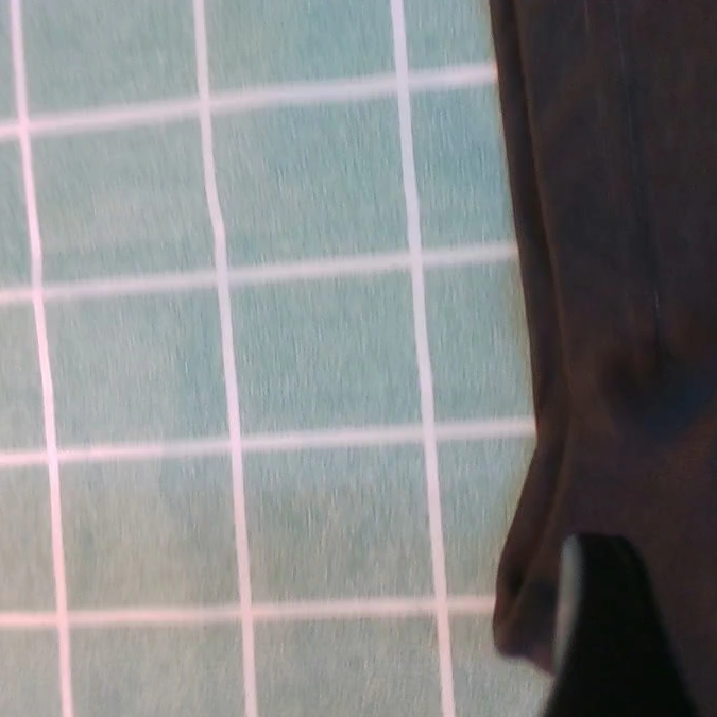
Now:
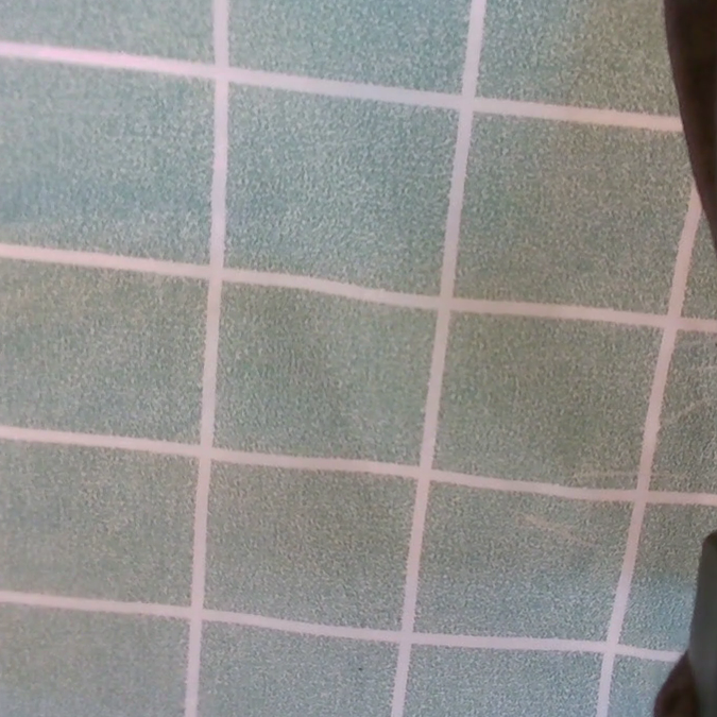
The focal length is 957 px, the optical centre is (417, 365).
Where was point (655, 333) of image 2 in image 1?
out of view
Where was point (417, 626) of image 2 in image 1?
out of view
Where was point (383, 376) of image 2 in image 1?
out of view
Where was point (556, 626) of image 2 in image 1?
out of view
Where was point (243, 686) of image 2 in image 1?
out of view
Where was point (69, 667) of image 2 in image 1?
out of view
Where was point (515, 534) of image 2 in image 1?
out of view
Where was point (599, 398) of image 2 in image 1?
out of view
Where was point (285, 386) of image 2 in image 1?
out of view
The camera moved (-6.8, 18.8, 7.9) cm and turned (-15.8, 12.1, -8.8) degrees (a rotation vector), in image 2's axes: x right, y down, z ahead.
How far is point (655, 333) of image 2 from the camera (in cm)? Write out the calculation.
Same point in image 1: out of view, so can't triangulate
Estimated depth ≈ 20.1 cm
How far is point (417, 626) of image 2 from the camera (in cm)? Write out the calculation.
Same point in image 1: out of view, so can't triangulate
Estimated depth ≈ 22.1 cm
